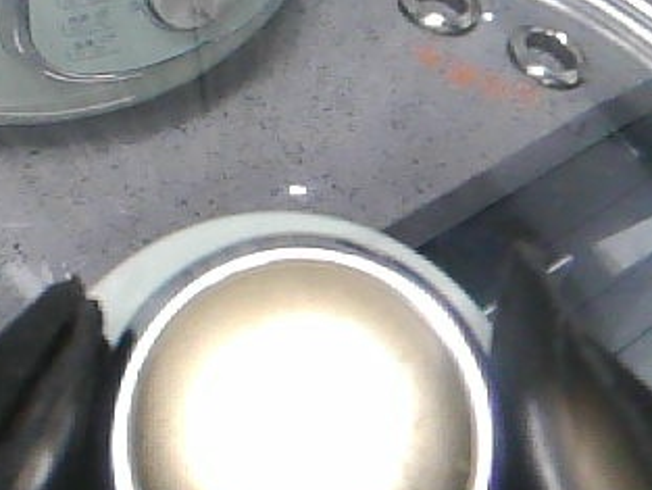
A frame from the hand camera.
**I need to know: is point (525, 303) over 200 mm from the camera?
(1) Yes (2) No**
(2)

**Please report the distance between the lens and point (363, 353).
(1) 208 mm (2) 111 mm**
(2)

**From where this photo was taken, how far away is point (380, 257)?
(1) 53 mm (2) 115 mm**
(2)

**what depth is point (603, 422) at
(1) 142 mm (2) 94 mm**
(2)

**farther from camera: point (384, 347) than point (317, 46)?
(1) Yes (2) No**
(2)

**Need depth of point (319, 1) from the camera.
(1) 449 mm (2) 232 mm**
(1)

